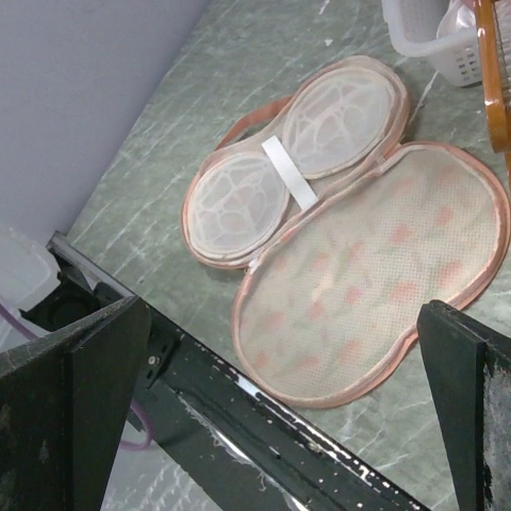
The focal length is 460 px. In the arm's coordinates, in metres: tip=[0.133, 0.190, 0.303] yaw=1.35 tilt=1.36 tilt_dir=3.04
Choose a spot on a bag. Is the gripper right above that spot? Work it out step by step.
Bag: at (373, 266)
Going straight down, the gripper lands at: (468, 413)
Error right in the picture ≈ -0.072 m
Error up in the picture ≈ 0.148 m
Picture right, in the arm's axes = (cos(yaw), sin(yaw)) = (cos(1.35), sin(1.35)) = (0.219, 0.976)
Picture up, in the arm's axes = (-sin(yaw), cos(yaw)) = (-0.976, 0.219)
Move = error right · picture right + error up · picture up = -0.072 · (0.219, 0.976) + 0.148 · (-0.976, 0.219) = (-0.160, -0.038) m
New position = tip + move = (0.133, 0.190) + (-0.160, -0.038) = (-0.027, 0.152) m
Length of the move = √((-0.160)² + (-0.038)²) = 0.164 m
Lined up (within 0.02 m)? 0.164 ≥ 0.02, so no
